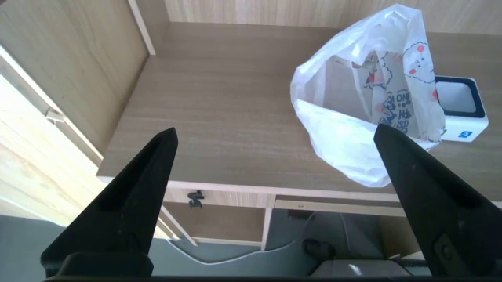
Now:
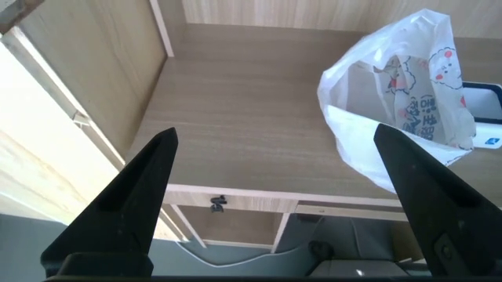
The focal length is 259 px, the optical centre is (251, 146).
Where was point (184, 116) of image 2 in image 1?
[163, 113]
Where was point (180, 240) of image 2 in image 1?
[171, 238]
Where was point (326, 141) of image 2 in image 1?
[303, 136]
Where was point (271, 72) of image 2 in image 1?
[252, 69]
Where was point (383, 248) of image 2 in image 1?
[373, 245]
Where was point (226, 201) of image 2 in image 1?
[203, 196]
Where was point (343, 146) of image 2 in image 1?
[314, 140]
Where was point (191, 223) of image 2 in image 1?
[178, 221]
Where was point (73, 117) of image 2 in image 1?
[46, 114]
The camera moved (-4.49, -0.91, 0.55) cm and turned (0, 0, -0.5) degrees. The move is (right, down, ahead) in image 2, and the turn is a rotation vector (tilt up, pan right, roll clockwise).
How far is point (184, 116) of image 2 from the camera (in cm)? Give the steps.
In image 1: (163, 113)
Lens distortion: small
Without the rotation = (163, 113) rotated by (0, 0, 0.5) degrees = (163, 112)
Disparity in x = 163 - 184 = -21 px
Pixels from centre = 163 - 251 = -88 px
Depth = (focal length * move right - pixels from centre * move ahead) / disparity = (259 * (-4.49) - (-88) * 0.55) / (-21) = (-1162.91 - (-48.4)) / (-21) = -1114.51 / (-21) = 53.1 cm
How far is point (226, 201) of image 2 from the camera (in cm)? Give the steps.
In image 1: (203, 196)
Lens distortion: small
Without the rotation = (203, 196) rotated by (0, 0, 0.5) degrees = (203, 196)
Disparity in x = 203 - 226 = -23 px
Pixels from centre = 203 - 251 = -48 px
Depth = (focal length * move right - pixels from centre * move ahead) / disparity = (259 * (-4.49) - (-48) * 0.55) / (-23) = (-1162.91 - (-26.4)) / (-23) = -1136.51 / (-23) = 49.4 cm
